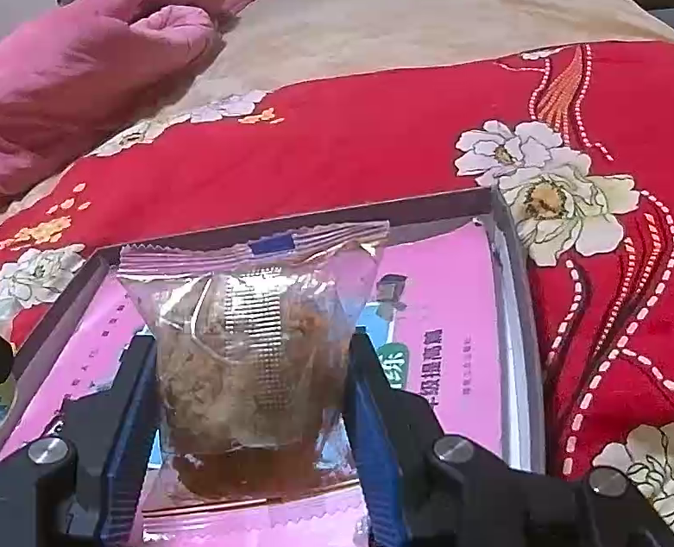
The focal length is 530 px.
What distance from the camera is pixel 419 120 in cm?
48.4

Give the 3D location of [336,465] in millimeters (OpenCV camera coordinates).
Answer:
(1, 42, 112)

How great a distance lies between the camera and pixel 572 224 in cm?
29.8

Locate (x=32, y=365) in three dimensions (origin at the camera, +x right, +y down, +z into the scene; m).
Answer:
(-0.200, 0.067, 0.310)

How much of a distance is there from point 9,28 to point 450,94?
9.226 feet

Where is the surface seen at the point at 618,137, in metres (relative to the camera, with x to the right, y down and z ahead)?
(0.226, -0.098, 0.367)

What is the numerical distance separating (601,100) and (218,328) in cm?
45.3

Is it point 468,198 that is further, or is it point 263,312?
point 468,198

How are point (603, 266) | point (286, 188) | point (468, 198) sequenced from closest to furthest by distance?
point (603, 266) → point (468, 198) → point (286, 188)

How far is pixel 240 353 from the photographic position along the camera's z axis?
0.101 metres

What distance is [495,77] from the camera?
1.713ft

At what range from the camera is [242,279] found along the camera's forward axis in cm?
10.5

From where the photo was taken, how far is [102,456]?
0.076 metres

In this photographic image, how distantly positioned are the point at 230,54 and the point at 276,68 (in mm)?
269

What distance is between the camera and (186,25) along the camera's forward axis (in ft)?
3.486

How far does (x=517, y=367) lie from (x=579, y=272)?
0.074 meters

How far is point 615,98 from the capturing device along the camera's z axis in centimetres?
42.0

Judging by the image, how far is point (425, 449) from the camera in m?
0.085

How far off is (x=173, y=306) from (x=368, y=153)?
0.374 metres

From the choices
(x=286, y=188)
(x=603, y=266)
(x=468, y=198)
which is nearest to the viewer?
(x=603, y=266)

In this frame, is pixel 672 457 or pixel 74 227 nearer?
pixel 672 457

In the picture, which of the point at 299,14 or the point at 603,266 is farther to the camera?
the point at 299,14

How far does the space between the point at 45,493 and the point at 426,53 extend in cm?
71.8
